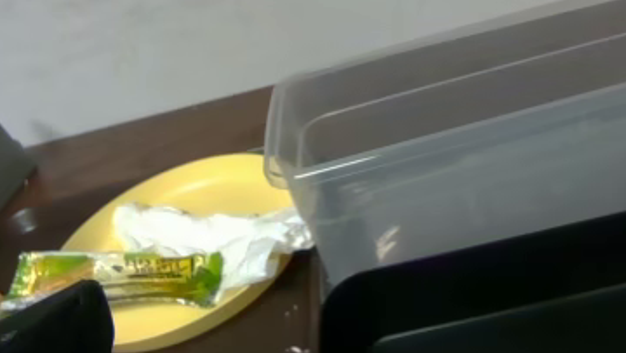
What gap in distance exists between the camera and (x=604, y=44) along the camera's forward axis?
35.9cm

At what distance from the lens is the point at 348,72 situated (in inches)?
14.31

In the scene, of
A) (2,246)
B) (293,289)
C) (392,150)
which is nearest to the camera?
(392,150)

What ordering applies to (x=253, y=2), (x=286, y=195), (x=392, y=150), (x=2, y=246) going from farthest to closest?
(x=253, y=2), (x=2, y=246), (x=286, y=195), (x=392, y=150)

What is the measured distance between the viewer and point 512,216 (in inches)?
11.48

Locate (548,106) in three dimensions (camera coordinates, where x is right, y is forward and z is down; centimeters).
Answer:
(11.0, 25.1, -3.2)

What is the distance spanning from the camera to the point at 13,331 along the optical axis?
0.080 meters

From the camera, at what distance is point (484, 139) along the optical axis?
0.259 metres

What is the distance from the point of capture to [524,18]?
36.8 cm

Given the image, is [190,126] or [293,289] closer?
[293,289]

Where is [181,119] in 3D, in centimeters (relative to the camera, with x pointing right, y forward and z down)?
(-14.0, 62.9, -6.3)

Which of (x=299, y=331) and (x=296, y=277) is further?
(x=296, y=277)

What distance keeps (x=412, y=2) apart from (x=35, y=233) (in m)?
0.411

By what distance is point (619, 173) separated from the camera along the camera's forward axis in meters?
0.277

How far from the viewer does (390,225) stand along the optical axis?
0.293 m

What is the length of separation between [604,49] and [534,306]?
0.624 ft

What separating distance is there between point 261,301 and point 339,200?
11.0 cm

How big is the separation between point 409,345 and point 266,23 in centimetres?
40.0

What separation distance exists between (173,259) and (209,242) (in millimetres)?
29

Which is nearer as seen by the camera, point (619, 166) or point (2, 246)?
point (619, 166)

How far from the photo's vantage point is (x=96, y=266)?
0.377 metres

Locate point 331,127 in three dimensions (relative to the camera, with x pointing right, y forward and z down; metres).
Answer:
(0.013, 0.374, -0.033)

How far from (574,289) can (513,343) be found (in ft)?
0.145
